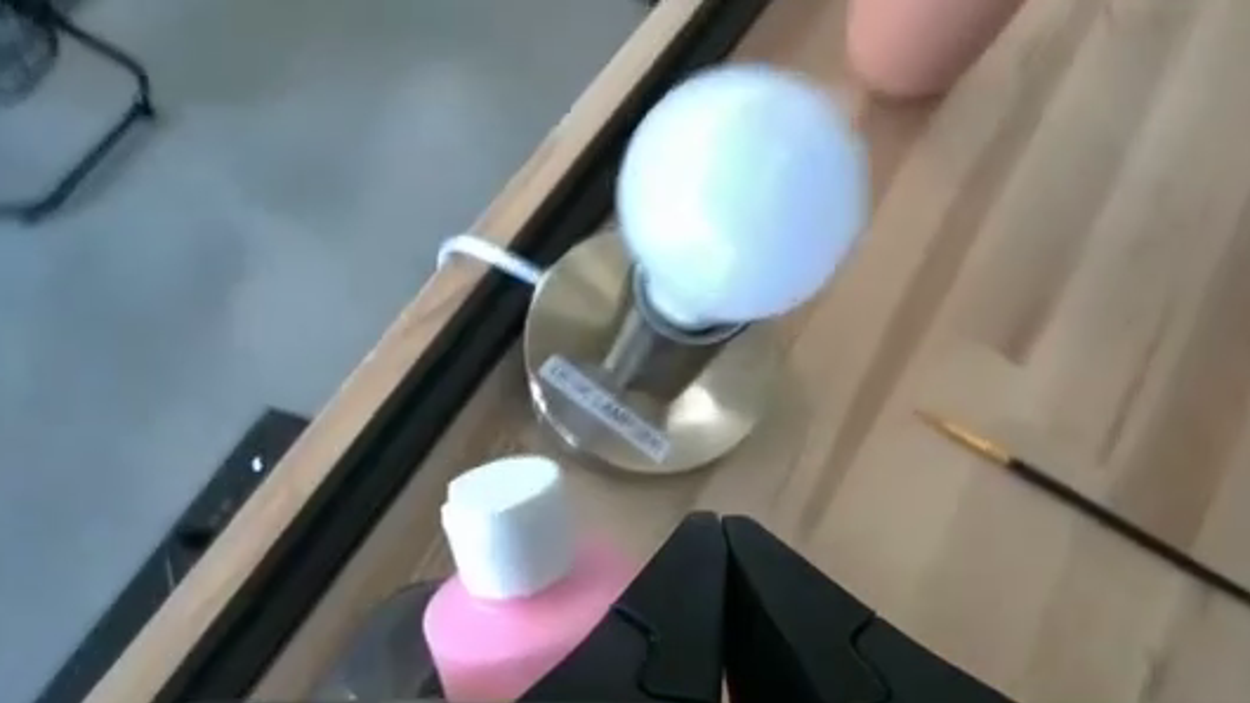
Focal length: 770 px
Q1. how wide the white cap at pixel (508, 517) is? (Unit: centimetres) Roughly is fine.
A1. approx. 3 centimetres

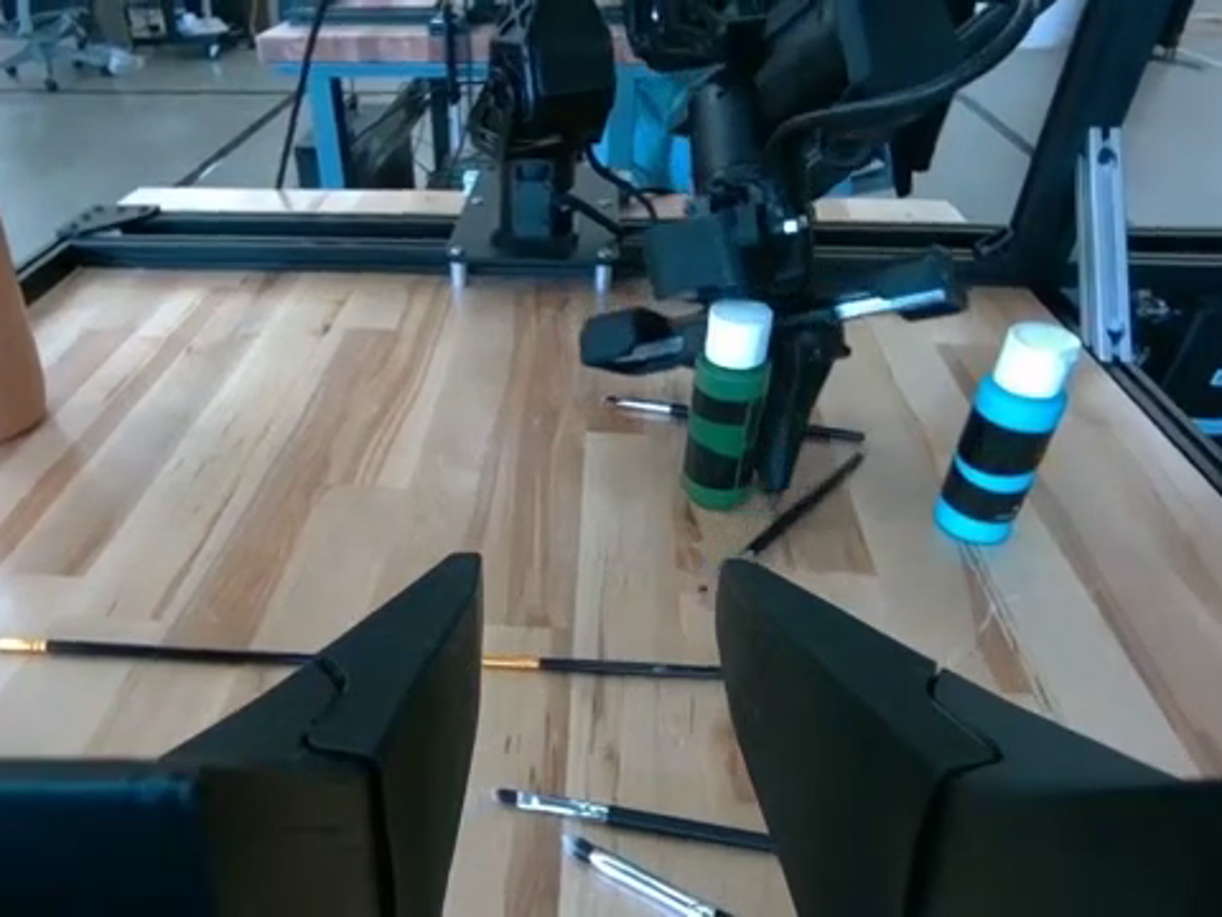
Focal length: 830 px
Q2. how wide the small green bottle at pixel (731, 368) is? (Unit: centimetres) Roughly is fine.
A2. approx. 3 centimetres

